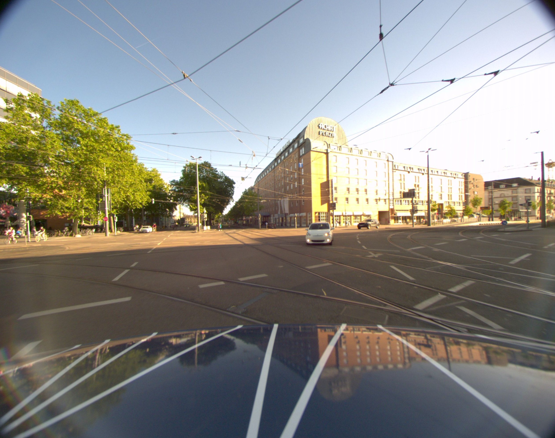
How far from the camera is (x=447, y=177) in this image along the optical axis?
77929mm

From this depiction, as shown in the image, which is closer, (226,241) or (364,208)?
(226,241)

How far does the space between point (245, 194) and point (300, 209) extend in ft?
62.0

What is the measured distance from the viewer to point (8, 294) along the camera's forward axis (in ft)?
16.6

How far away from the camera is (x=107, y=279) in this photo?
20.9 ft

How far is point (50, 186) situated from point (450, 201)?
363ft

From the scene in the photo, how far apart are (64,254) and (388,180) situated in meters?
71.2

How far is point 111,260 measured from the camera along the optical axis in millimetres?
9825

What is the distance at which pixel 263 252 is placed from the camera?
11208mm

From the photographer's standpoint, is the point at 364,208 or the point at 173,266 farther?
the point at 364,208

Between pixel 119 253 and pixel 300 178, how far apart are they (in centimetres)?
4936

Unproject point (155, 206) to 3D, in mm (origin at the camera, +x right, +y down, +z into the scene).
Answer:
(-36730, -3710, 60653)

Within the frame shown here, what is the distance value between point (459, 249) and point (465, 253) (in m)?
1.60

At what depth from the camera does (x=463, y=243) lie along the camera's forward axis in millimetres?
13720

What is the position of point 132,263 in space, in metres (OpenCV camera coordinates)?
(-6.41, 1.99, 8.83)

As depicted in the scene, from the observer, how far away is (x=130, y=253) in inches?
481

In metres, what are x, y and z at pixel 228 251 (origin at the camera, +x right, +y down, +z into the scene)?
(-2.94, 1.92, 11.94)

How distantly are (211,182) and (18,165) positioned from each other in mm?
36136

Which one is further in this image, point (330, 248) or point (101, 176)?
point (101, 176)

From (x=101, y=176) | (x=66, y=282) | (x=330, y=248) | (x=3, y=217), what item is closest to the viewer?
(x=66, y=282)

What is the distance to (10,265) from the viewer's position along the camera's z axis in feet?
29.7

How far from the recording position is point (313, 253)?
10.0 m

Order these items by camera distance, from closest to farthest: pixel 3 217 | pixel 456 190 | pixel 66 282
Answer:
pixel 66 282, pixel 3 217, pixel 456 190
